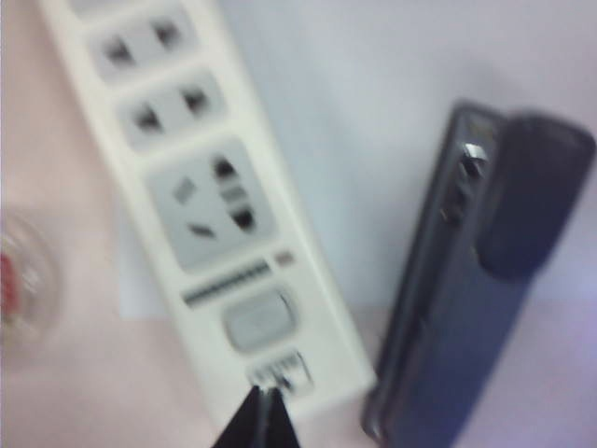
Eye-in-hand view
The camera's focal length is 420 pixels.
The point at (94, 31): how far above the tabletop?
Relative to the tabletop, the height of the point at (94, 31) is 3.6 cm.
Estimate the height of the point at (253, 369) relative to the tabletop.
Measured up from the tabletop, the point at (253, 369) is at 3.6 cm.
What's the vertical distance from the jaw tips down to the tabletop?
The tool tip's height over the tabletop is 7.7 cm.
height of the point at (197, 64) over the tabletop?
The point at (197, 64) is 3.5 cm above the tabletop.
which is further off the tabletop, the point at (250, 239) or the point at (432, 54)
Of the point at (250, 239) and the point at (432, 54), the point at (250, 239) is higher.
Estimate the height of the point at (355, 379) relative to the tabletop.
Measured up from the tabletop, the point at (355, 379) is at 3.5 cm.
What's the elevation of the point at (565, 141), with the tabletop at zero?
Relative to the tabletop, the height of the point at (565, 141) is 5.8 cm.
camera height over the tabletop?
The lens's height over the tabletop is 17.3 cm.
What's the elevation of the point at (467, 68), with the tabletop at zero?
The point at (467, 68) is 0.0 cm above the tabletop.
